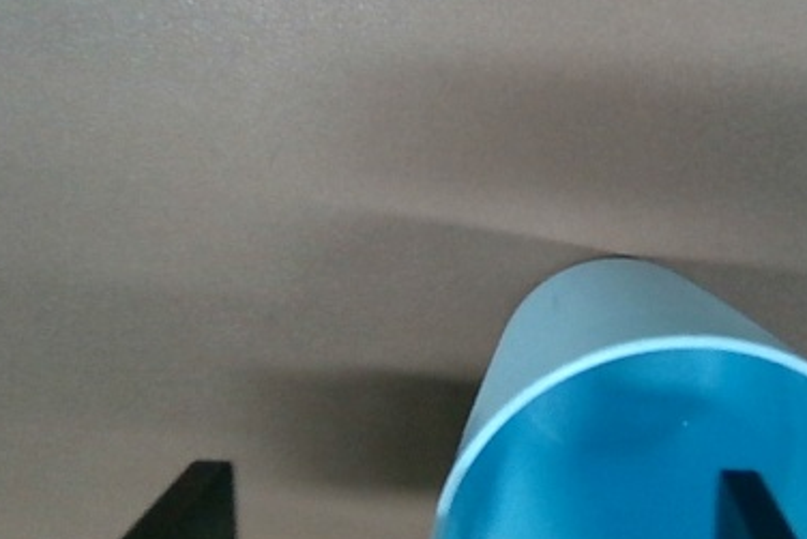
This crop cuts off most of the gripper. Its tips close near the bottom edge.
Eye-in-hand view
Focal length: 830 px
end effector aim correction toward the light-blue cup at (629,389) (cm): right: 3.6, up: 1.1
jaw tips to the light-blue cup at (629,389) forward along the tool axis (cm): 4.6
